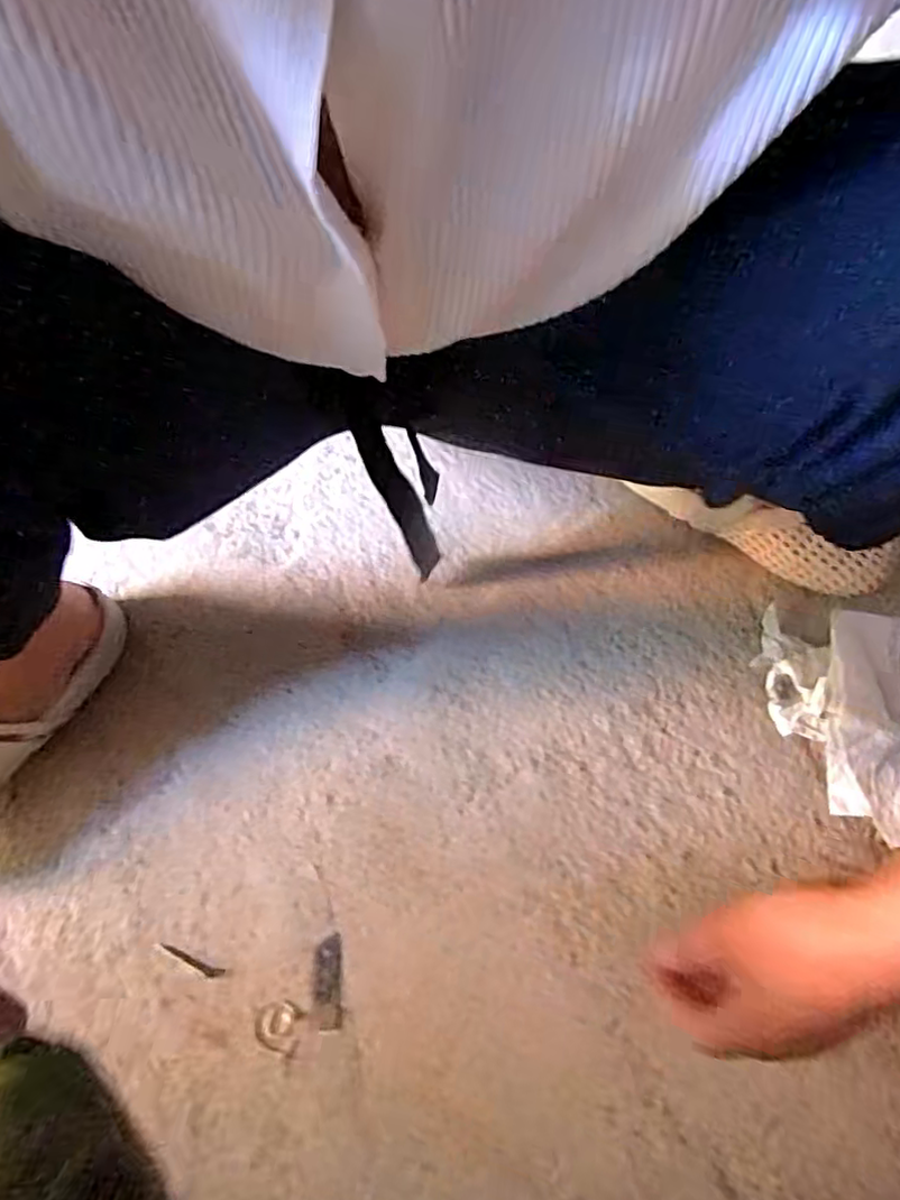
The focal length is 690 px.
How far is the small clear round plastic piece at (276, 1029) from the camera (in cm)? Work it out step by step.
Edge pixels: (286, 1000), (286, 1058)
Physical span: about 3.7 cm
Apparent span = 1058 - 1000 = 58 px
Distance from the camera = focal length * physical span / apparent span = 690 * 3.7 / 58 = 44.0 cm
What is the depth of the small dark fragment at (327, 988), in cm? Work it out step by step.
Edge pixels: (327, 935), (326, 1032)
Physical span: about 6.3 cm
Apparent span = sqrt((327 - 326)^2 + (1032 - 935)^2) = 97 px
Distance from the camera = focal length * physical span / apparent span = 690 * 6.3 / 97 = 44.8 cm
